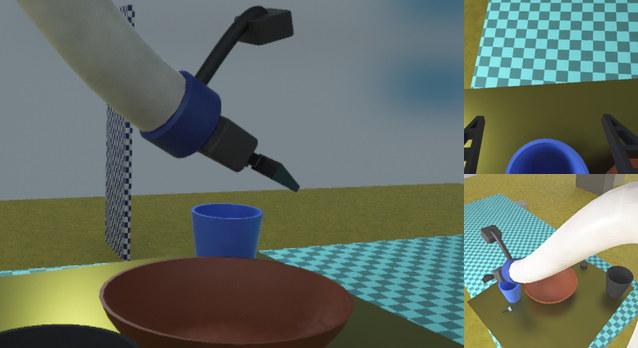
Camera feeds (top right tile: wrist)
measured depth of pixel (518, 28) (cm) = 27.8
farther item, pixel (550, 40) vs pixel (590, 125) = pixel (550, 40)
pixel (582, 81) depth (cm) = 25.2
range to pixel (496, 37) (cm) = 27.4
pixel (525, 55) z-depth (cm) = 26.4
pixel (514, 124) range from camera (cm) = 23.4
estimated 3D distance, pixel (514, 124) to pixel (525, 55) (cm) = 10.1
